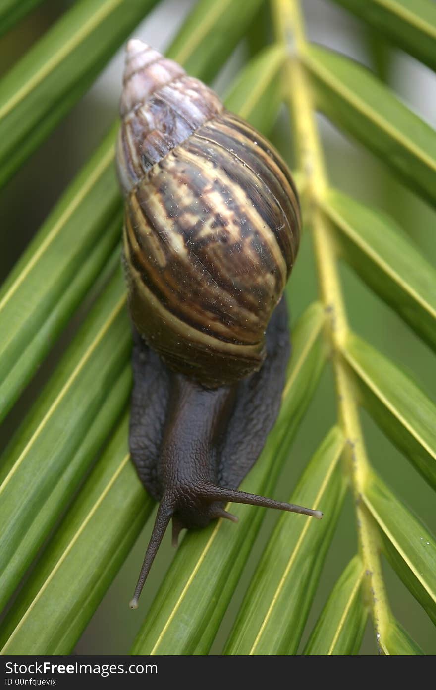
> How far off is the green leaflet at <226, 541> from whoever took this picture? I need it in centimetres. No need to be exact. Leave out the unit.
18
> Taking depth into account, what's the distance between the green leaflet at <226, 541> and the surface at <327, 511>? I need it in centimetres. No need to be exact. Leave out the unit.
2
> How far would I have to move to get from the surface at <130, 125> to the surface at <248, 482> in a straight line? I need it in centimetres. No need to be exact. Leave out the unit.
8
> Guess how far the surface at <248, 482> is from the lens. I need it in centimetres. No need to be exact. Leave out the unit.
19
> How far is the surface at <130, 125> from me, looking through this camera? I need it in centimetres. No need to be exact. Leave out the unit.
18
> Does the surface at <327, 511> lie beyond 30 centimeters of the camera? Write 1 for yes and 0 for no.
0
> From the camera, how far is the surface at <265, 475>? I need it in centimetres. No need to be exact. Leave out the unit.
19
